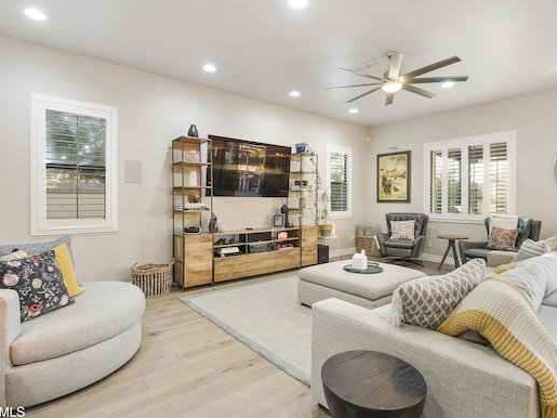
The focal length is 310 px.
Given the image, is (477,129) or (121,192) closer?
(121,192)

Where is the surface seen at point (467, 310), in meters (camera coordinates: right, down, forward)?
(0.83, 0.44, 1.35)

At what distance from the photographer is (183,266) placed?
4346 mm

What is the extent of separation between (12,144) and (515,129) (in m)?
7.09

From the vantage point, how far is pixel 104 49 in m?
3.74

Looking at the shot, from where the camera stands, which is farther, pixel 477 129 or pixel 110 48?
pixel 477 129

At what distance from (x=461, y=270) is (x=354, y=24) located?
2.57 m

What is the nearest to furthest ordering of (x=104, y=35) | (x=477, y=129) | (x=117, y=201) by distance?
(x=104, y=35), (x=117, y=201), (x=477, y=129)

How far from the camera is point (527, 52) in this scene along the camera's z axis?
3507 millimetres

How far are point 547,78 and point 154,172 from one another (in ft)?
18.8

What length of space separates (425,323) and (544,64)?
429 cm

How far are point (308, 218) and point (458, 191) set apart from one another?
9.54 feet

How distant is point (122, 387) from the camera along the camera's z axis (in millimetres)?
2203

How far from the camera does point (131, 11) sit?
296cm

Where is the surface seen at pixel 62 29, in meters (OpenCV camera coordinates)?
(-2.22, -1.85, 3.32)

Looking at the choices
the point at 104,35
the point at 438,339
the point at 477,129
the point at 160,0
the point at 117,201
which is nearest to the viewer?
the point at 438,339

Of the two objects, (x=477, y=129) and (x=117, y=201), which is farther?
(x=477, y=129)

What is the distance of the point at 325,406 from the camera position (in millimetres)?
1925

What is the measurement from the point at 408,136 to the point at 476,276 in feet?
18.6

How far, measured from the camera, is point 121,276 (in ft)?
14.0

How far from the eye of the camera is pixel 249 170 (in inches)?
213

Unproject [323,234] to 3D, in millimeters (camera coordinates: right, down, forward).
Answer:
(913, 497, 6184)

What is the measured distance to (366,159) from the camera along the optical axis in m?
7.48
